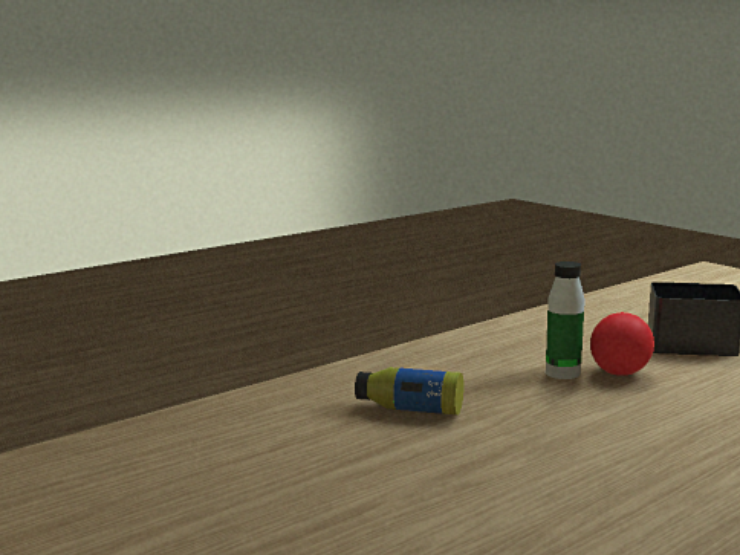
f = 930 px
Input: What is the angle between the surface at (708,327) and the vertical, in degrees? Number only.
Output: 0
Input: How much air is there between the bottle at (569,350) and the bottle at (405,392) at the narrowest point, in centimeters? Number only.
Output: 13.8
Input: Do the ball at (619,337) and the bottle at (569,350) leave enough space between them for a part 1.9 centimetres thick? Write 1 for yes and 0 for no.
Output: 0
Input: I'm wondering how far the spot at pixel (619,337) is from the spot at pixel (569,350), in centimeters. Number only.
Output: 6.0
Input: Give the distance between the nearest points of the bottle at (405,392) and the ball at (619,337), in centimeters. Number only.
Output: 17.7
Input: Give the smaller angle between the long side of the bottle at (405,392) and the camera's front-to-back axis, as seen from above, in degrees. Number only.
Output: 72
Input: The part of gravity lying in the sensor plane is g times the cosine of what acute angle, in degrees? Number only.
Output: 14
